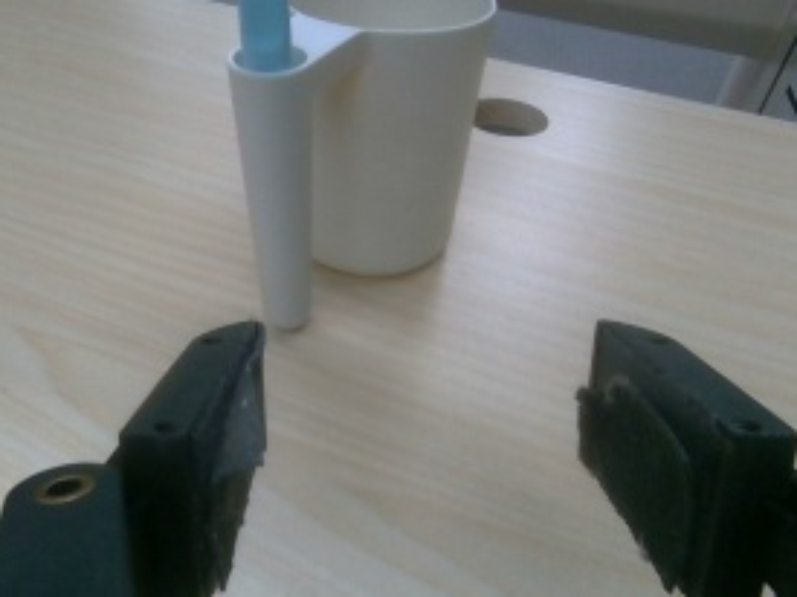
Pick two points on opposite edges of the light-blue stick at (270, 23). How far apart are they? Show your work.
True size ≈ 1.2 cm
Endpoints: (239, 25), (288, 22)
Size in the image = √((288 - 239)² + (25 - 22)²) = 49 px
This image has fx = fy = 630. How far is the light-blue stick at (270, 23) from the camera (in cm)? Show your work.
Depth = focal length × true size / size in the image = 630 × 1.2 / 49 = 15.4 cm
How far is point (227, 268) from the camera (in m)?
0.25
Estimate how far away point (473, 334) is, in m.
0.23
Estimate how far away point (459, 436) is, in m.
0.20
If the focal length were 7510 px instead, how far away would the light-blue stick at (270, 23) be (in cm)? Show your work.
Depth = focal length × true size / size in the image = 7510 × 1.2 / 49 = 183.9 cm
